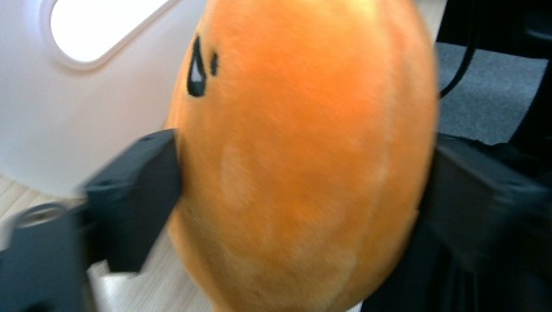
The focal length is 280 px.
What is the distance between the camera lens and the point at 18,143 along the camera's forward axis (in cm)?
18.0

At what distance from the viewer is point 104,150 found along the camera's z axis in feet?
0.60

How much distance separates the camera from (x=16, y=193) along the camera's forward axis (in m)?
0.18

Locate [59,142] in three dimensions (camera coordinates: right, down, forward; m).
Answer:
(-0.140, -0.009, 0.181)

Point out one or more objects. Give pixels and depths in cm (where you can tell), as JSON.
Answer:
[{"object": "bin wall", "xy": [80, 117], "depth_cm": 18.7}, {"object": "orange toy", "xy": [300, 161]}]

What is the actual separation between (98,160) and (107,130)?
0.02 meters

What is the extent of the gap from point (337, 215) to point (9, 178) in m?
0.22

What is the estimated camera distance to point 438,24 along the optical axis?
291 mm

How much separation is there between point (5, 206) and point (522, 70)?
1.68 metres

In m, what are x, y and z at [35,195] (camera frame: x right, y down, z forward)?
(-0.154, 0.025, 0.179)

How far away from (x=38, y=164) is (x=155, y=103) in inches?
3.21

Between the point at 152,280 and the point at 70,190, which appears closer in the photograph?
the point at 152,280

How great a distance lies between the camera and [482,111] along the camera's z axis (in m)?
1.09

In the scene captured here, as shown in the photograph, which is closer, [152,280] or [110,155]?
[152,280]

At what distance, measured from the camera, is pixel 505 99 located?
1.13 meters

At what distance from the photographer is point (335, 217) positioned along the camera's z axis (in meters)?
0.08

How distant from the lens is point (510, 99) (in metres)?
1.13
